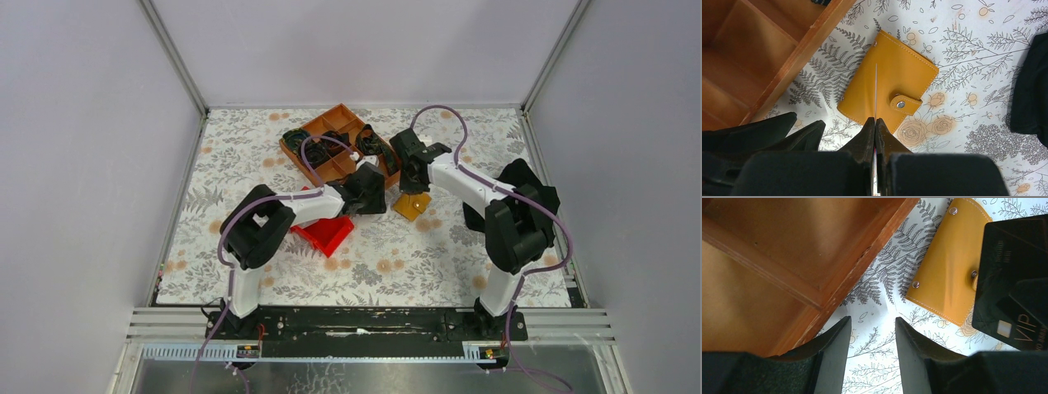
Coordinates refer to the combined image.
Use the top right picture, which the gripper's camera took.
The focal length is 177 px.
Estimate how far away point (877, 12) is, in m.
0.183
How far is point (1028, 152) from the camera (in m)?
0.253
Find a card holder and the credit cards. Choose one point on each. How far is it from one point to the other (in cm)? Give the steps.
Card holder: pixel (893, 88), depth ≈ 19.7 cm
Credit cards: pixel (875, 90), depth ≈ 19.9 cm
Difference in the image plane ≈ 2.1 cm
Depth difference = 19.9 - 19.7 = 0.2 cm
Total distance = √(difference in the image plane² + depth difference²) = √(2.1² + 0.2²) = 2.1 cm
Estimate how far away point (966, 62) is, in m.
0.203
